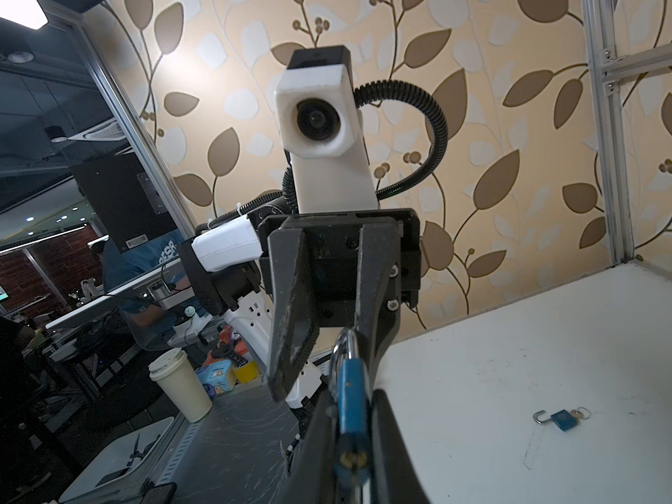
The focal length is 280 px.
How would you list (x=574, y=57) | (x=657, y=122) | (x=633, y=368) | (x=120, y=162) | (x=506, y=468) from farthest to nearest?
(x=120, y=162)
(x=574, y=57)
(x=657, y=122)
(x=633, y=368)
(x=506, y=468)

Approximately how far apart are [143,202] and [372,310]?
0.913 m

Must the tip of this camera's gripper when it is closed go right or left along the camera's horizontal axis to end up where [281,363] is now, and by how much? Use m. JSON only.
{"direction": "left", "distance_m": 0.027}

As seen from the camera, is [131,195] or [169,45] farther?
[131,195]

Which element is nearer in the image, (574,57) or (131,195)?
(574,57)

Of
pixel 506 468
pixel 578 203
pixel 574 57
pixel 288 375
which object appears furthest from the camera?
pixel 578 203

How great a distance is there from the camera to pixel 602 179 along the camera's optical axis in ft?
2.133

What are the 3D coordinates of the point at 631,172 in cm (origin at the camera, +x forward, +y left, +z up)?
(60.0, -68.3, 17.1)

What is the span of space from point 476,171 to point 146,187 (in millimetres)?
896

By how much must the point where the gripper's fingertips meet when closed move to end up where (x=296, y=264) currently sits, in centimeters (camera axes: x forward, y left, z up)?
(5.6, 2.6, 4.2)

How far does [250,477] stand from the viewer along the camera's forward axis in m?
0.590

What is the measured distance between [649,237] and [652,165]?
16.4 cm

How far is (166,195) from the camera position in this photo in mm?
738

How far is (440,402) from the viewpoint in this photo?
0.551m

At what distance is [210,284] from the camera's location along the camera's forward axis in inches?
17.73

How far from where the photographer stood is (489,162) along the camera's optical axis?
66.1 centimetres

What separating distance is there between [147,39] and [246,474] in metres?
0.900

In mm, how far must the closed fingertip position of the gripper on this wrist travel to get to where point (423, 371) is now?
611

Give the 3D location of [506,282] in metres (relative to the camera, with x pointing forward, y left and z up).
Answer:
(0.755, -0.475, -0.080)

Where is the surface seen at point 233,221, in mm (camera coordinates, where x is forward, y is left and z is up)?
(372, 129, 37)

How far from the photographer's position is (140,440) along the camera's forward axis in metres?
1.214

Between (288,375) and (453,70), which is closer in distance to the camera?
(288,375)

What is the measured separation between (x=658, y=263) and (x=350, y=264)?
85.8 cm

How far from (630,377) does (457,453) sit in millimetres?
306

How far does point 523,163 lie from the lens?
0.655m

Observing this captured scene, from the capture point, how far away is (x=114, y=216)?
0.793 metres

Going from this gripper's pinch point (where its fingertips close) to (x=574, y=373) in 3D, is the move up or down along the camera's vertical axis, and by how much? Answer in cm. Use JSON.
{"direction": "down", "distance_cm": 15.5}
